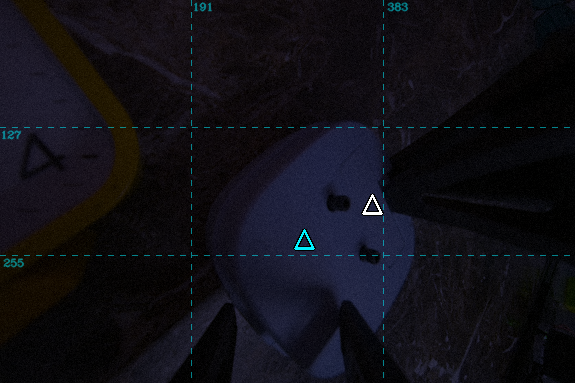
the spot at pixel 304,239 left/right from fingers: Right by 7 millimeters
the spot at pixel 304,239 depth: 88 millimeters
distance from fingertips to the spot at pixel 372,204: 59 millimeters
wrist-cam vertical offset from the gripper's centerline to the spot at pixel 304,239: Up by 31 millimeters
